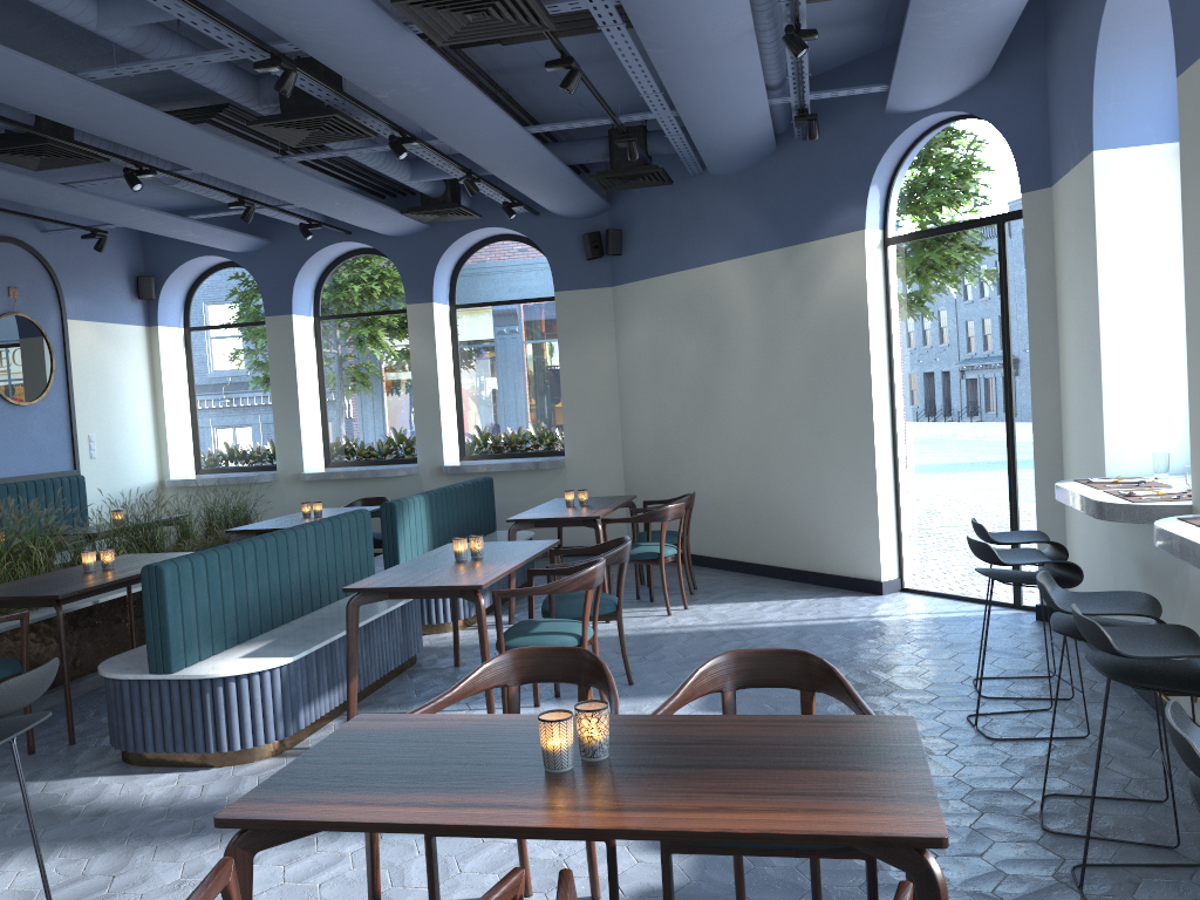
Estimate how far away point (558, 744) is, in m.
2.25
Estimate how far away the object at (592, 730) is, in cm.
235.1
